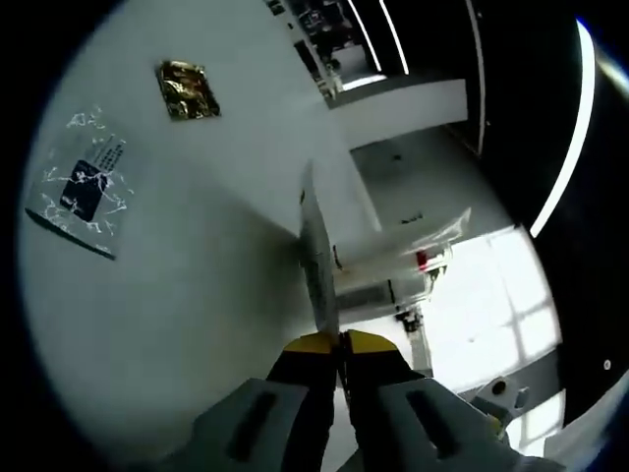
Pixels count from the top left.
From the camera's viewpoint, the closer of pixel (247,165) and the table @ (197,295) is the table @ (197,295).
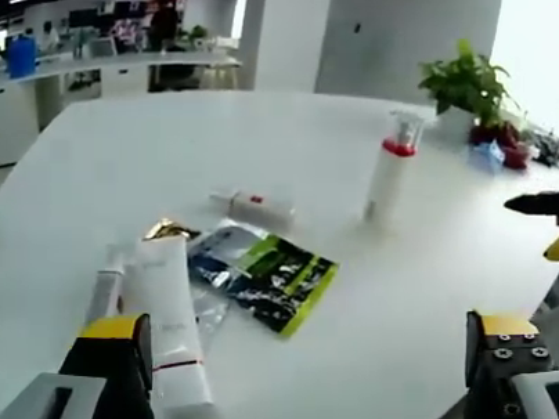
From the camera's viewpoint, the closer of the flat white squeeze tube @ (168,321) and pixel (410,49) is the flat white squeeze tube @ (168,321).
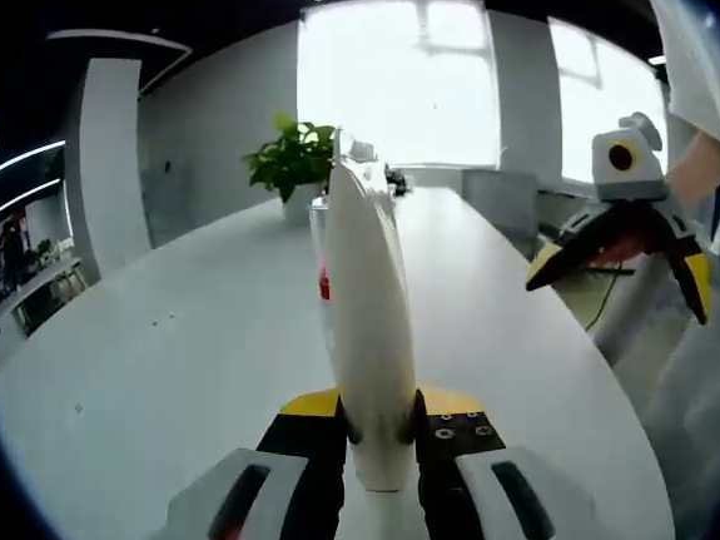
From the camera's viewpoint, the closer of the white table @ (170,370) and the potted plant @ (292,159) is the white table.
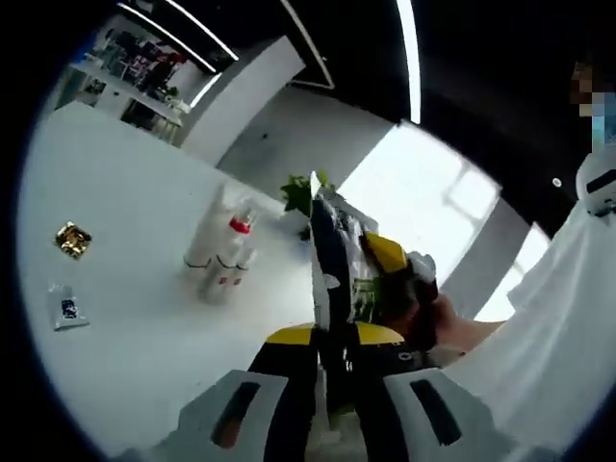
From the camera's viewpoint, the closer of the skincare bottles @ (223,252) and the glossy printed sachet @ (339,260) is the glossy printed sachet.
